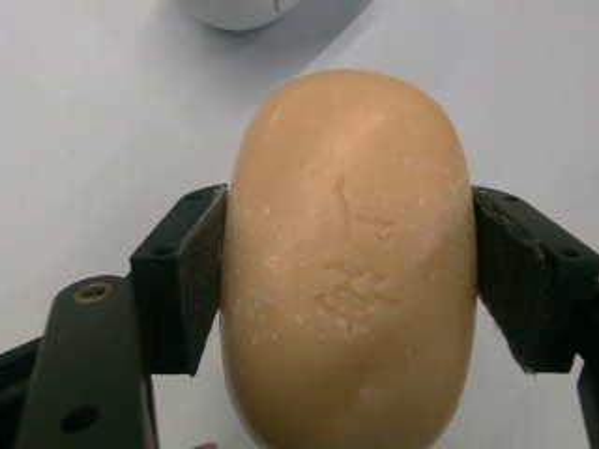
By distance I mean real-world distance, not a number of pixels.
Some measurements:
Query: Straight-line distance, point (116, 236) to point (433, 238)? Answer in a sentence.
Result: It's about 16.3 cm.
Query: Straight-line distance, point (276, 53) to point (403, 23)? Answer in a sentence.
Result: It's about 7.3 cm.
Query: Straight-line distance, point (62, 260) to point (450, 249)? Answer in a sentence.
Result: It's about 18.2 cm.
